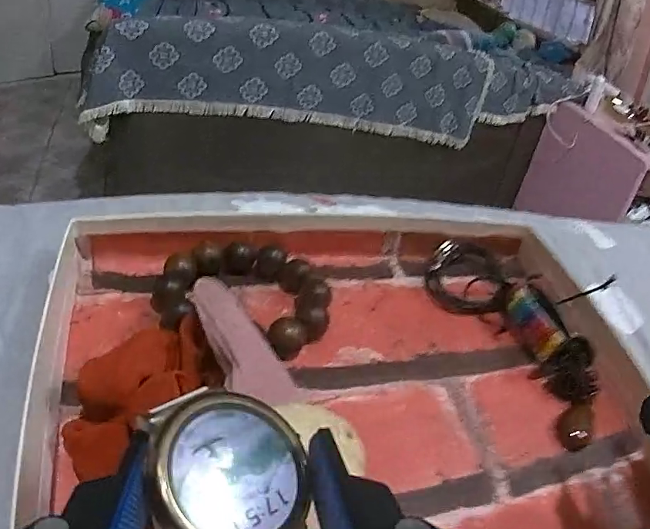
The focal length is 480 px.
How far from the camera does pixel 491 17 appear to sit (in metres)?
2.821

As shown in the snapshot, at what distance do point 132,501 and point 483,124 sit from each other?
1824mm

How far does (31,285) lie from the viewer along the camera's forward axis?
0.783 feet

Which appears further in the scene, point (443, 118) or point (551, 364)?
point (443, 118)

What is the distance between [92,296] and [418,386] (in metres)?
0.188

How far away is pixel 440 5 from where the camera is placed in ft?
10.619

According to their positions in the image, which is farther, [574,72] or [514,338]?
[574,72]

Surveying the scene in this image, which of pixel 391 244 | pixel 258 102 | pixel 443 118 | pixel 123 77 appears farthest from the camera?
pixel 443 118

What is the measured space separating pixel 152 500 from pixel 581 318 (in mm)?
302

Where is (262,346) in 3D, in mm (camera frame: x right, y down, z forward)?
(-26, 34, 192)

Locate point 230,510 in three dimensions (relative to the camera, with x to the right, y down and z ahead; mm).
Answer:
(-20, 56, 97)

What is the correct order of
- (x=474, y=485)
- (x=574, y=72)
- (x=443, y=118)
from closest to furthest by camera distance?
(x=474, y=485), (x=443, y=118), (x=574, y=72)

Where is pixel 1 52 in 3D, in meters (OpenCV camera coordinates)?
(-2.088, -1.538, 2.447)

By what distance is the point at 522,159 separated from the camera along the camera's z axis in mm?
1866

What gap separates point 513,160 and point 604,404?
1.787 metres

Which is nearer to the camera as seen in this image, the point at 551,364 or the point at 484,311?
the point at 551,364

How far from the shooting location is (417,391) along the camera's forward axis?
0.795ft

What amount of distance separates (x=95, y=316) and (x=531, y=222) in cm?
39.0

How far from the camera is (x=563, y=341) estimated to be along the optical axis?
0.258m

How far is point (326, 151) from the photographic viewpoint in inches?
61.14

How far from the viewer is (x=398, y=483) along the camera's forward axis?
0.196 metres

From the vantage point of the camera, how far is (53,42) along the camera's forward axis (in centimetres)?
258.5

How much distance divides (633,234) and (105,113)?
1226mm
